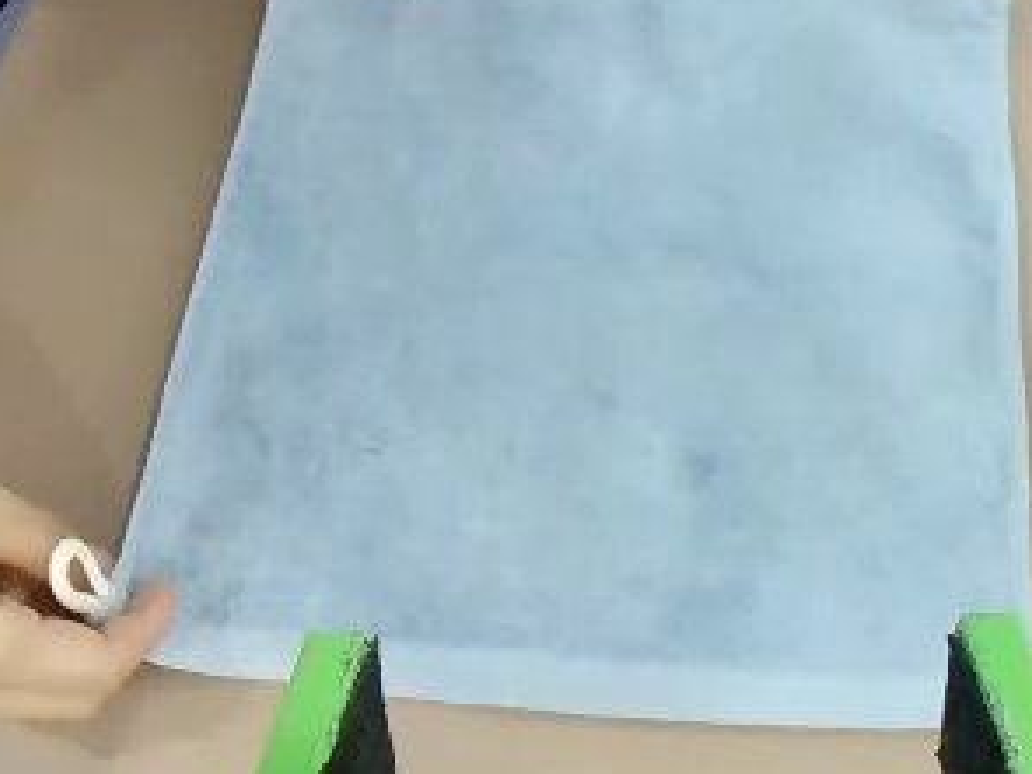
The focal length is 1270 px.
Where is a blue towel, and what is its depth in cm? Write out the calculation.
Pixel: (603, 379)
Edge pixels: (192, 296), (1019, 356)
Apparent size = √((1019 - 192)² + (356 - 296)²) = 829 px
Physical size ≈ 32.9 cm
Depth = focal length · physical size / apparent size = 1270 · 32.9 / 829 = 50.4 cm
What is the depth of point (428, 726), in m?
0.417
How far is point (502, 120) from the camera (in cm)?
52.7
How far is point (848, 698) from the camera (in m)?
0.427
